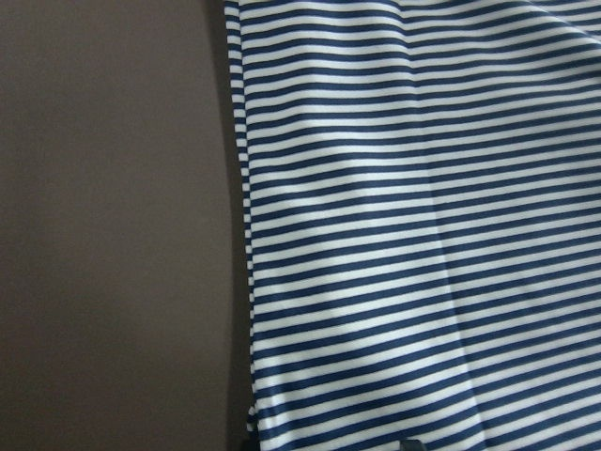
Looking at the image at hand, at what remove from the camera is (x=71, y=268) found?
0.553 feet

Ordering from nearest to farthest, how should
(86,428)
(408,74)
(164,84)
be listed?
(86,428) → (164,84) → (408,74)

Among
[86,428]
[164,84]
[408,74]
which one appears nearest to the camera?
[86,428]

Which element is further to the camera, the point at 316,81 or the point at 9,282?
the point at 316,81

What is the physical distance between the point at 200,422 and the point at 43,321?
7.0 cm

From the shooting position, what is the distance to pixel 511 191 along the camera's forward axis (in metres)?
0.204

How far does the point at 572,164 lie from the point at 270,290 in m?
0.158

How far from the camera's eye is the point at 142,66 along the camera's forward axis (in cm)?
18.8

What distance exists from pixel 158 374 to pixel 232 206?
71 millimetres

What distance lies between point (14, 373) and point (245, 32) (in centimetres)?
16.6

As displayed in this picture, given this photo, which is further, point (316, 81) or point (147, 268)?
point (316, 81)

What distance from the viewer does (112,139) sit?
0.592 ft

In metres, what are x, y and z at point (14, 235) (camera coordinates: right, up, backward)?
(-0.111, -0.003, -0.168)

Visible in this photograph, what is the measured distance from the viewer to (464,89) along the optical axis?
211 millimetres

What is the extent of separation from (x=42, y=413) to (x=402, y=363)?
0.446 ft

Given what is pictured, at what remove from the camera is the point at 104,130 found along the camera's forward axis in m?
0.181

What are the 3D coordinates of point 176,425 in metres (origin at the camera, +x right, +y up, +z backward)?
(-0.047, -0.074, -0.163)

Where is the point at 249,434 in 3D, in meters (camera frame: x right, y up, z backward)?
(-0.020, -0.079, -0.167)

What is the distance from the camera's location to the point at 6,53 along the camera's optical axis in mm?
181

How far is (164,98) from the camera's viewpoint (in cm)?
18.7

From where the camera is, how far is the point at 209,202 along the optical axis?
0.181 meters

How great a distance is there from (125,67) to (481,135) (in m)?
0.164
